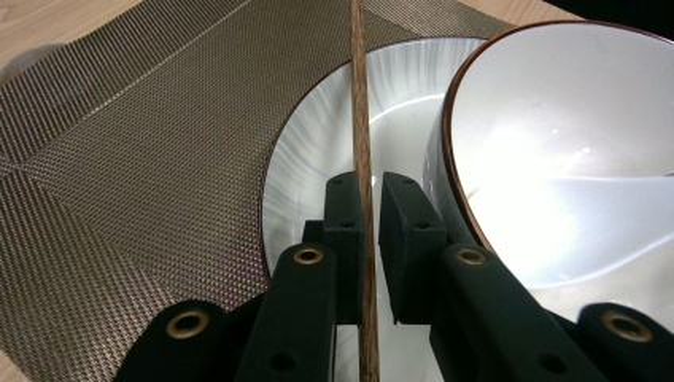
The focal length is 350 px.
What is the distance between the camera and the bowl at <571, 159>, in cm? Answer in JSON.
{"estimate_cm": 13.1}
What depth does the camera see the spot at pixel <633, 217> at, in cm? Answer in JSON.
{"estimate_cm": 11.3}
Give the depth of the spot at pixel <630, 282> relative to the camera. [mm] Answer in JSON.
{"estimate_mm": 125}
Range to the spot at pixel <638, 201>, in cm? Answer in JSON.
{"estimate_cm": 11.4}
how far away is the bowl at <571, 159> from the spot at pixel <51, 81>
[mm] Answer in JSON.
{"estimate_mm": 257}
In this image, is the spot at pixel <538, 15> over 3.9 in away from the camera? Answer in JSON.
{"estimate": true}
